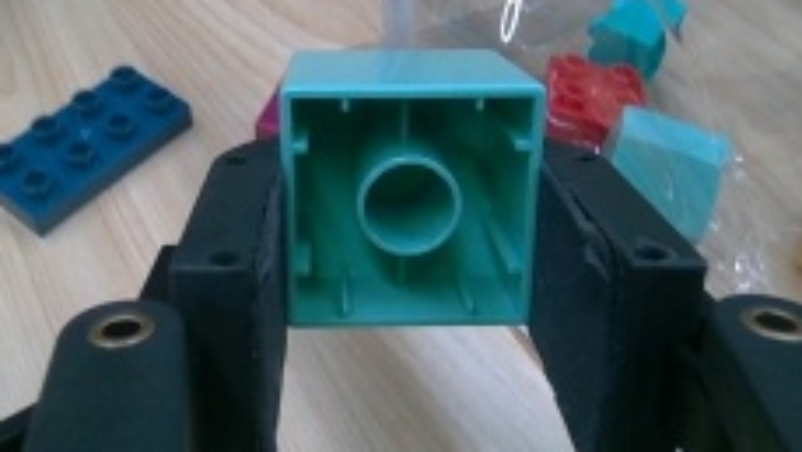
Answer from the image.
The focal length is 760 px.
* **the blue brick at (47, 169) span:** 6 cm
